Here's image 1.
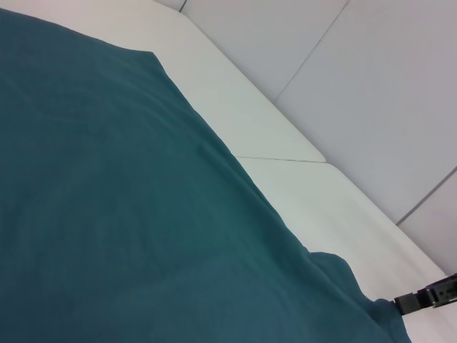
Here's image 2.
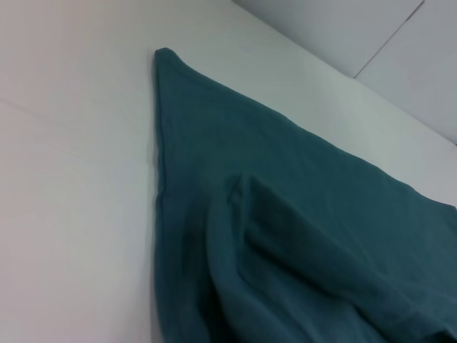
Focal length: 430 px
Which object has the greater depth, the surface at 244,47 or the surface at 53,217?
The surface at 244,47

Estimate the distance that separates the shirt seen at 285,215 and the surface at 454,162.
78.1 centimetres

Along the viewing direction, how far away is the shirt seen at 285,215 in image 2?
35.2 centimetres

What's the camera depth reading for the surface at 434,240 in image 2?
56.9 centimetres

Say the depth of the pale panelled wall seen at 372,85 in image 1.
86.4 centimetres

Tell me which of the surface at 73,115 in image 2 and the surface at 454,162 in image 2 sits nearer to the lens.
The surface at 73,115 in image 2

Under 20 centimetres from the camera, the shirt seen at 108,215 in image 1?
No

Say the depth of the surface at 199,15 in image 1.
113.6 centimetres

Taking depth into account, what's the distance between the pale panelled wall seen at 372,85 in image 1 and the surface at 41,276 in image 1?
74.3 centimetres

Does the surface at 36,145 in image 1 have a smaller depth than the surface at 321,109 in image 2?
Yes

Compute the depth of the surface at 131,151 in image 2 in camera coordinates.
33.5 centimetres

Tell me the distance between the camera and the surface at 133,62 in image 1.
68.8 centimetres

